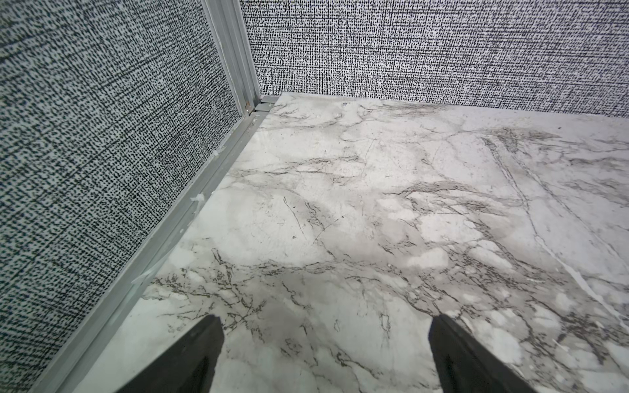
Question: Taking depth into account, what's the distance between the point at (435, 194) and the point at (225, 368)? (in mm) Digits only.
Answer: 243

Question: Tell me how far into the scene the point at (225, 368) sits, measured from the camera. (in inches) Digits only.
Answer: 6.0

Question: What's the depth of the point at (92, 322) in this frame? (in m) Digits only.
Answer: 0.203

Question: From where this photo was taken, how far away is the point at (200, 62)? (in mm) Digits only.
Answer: 330

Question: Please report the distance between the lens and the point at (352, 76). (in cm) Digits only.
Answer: 39.0

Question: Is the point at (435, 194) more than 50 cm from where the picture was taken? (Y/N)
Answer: N.

